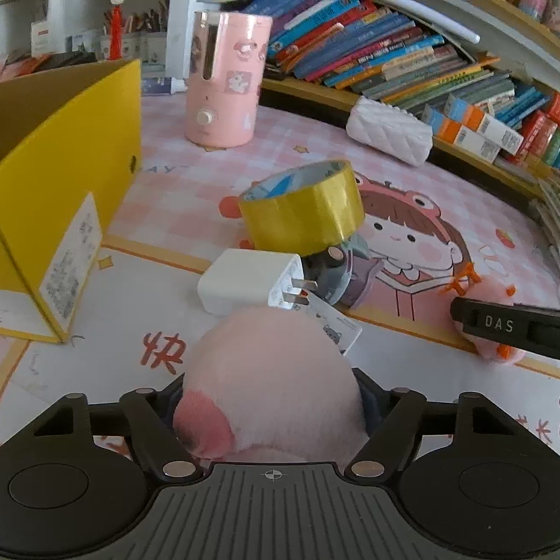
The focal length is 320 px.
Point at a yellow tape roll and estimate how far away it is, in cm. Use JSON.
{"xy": [306, 209], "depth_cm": 19.1}
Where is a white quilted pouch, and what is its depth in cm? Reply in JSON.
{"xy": [389, 129], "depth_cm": 37.8}
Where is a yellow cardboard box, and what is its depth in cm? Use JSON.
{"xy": [35, 160], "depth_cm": 11.3}
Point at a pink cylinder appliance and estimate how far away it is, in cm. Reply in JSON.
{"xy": [229, 43], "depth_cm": 24.4}
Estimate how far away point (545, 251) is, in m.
0.379
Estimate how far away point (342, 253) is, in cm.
20.0
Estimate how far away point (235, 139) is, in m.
0.342
